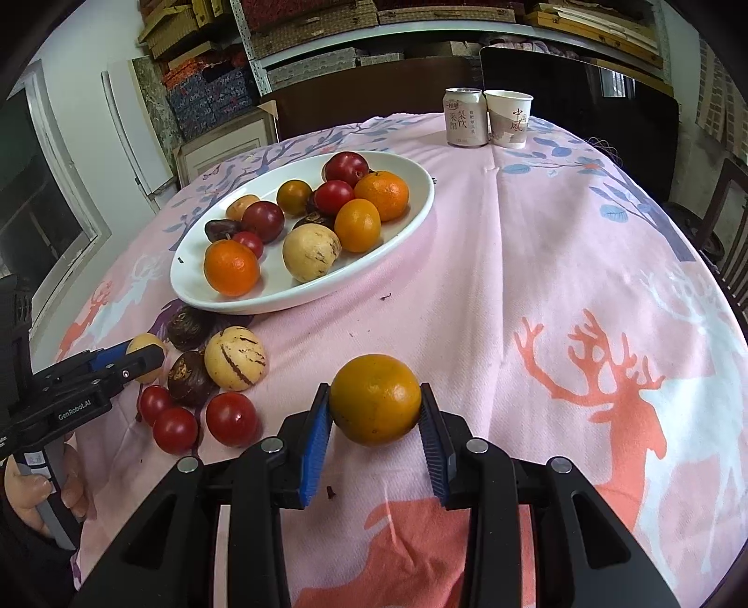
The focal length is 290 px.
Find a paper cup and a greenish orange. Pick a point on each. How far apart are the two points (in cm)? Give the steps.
Paper cup: at (508, 119), depth ≈ 30.0 cm
Greenish orange: at (375, 399), depth ≈ 9.9 cm
Gap across the image ≈ 35.8 cm
Depth gap = 30.0 - 9.9 = 20.1 cm
Total distance = √(gap across the image² + depth gap²) = √(35.8² + 20.1²) = 41.1 cm
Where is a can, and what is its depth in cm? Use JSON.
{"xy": [463, 117], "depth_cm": 32.1}
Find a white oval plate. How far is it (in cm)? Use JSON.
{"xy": [281, 305], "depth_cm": 17.0}
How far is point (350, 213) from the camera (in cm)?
19.7
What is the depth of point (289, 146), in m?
0.517
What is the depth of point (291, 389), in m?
0.162
